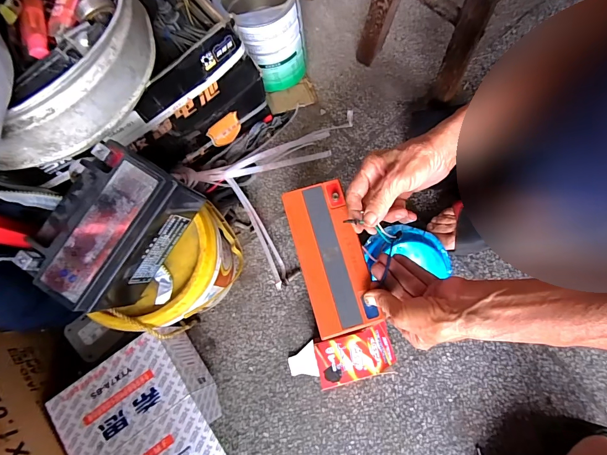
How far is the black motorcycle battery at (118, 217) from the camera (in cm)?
36.1
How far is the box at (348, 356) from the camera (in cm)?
50.3
